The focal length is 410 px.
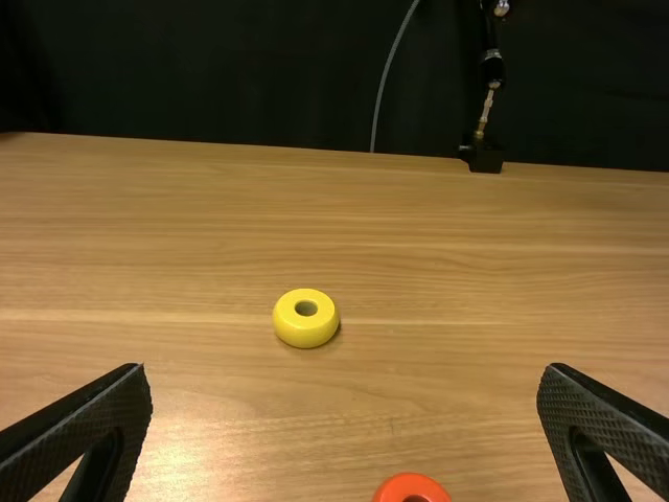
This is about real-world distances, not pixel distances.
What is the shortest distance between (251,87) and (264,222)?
0.298m

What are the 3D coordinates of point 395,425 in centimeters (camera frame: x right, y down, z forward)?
(3.5, 10.7, 24.7)

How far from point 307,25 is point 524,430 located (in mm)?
566

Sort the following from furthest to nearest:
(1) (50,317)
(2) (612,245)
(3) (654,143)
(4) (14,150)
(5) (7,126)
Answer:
1. (3) (654,143)
2. (5) (7,126)
3. (4) (14,150)
4. (2) (612,245)
5. (1) (50,317)

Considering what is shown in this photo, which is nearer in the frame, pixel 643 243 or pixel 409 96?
pixel 643 243

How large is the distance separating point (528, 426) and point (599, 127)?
65.4 cm

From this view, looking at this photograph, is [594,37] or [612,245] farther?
[594,37]

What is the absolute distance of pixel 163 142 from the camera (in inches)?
22.60

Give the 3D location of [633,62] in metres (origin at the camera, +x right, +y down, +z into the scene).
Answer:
(0.480, -0.303, 0.657)

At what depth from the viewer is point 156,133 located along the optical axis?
2.129ft

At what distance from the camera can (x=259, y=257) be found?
373mm

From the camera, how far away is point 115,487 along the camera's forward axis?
69 mm

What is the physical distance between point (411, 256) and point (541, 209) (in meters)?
0.223

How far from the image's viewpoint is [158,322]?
298 millimetres

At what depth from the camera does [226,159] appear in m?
0.545

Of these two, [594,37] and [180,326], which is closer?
[180,326]

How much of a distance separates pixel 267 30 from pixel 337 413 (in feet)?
1.767

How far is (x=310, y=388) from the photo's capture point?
263mm

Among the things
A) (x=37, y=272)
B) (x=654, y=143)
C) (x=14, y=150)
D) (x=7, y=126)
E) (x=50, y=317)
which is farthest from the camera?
(x=654, y=143)

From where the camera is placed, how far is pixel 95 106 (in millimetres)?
623

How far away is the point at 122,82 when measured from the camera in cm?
60.6

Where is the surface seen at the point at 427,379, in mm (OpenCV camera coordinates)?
(60, 88, 277)

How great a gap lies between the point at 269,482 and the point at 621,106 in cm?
79.8
